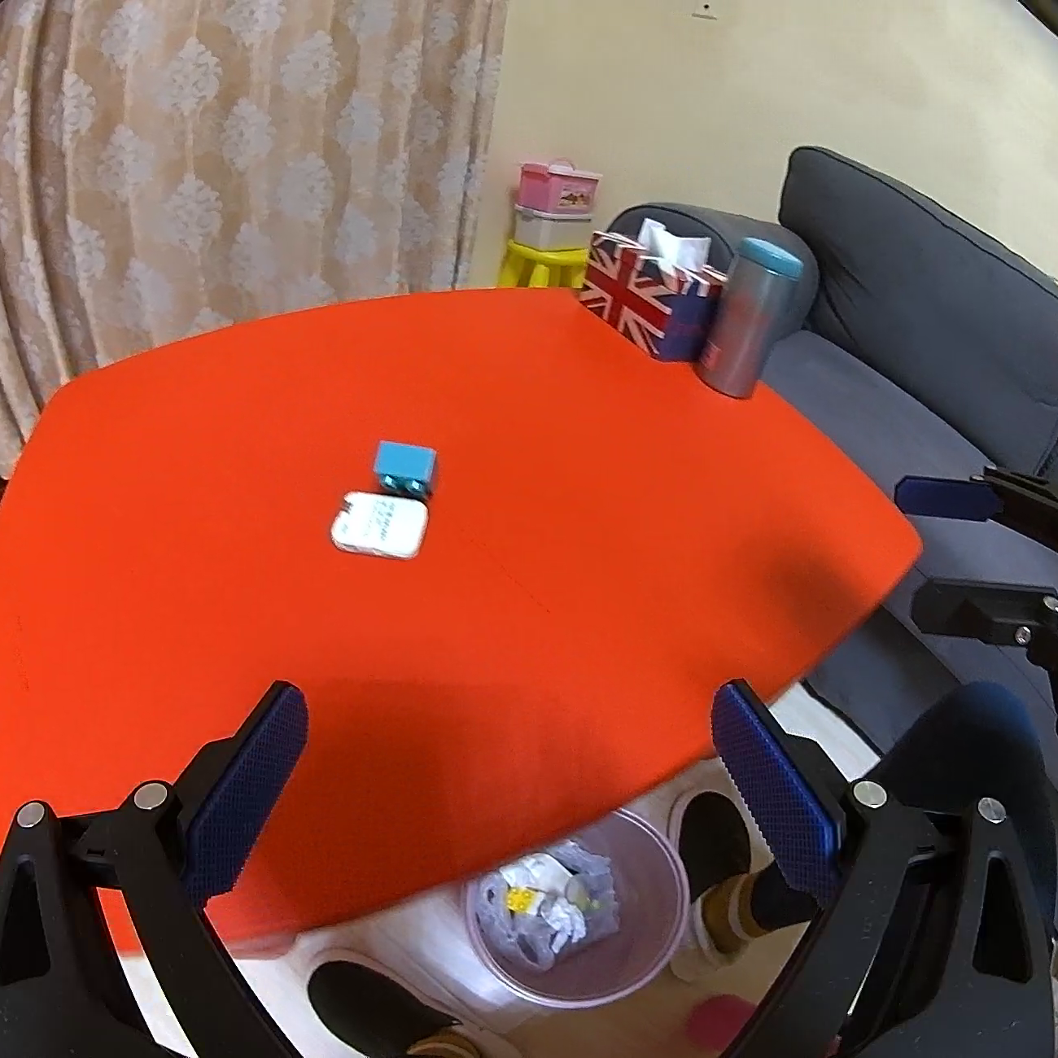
Q: Which way, right or left, is the wrong direction to pan the camera to centre the matte grey cylindrical flask?
A: left
Q: Would the test x < width / 2 evaluate to true for the matte grey cylindrical flask?
A: no
